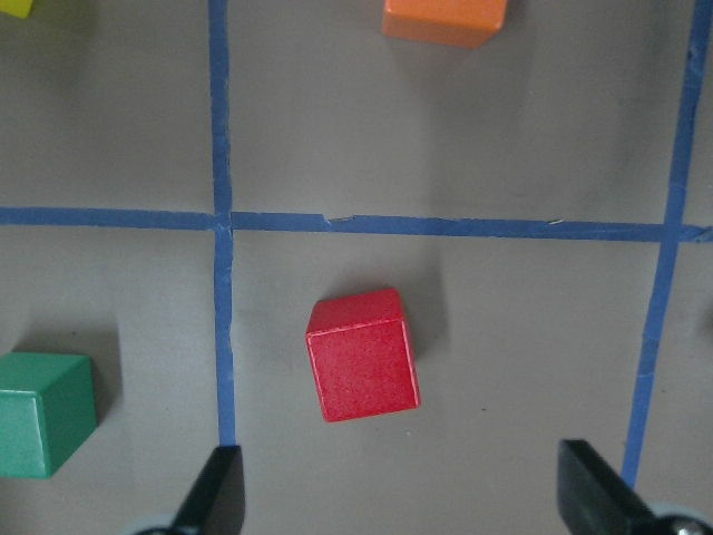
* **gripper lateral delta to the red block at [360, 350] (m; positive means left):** 0.01
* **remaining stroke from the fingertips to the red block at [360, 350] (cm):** 9
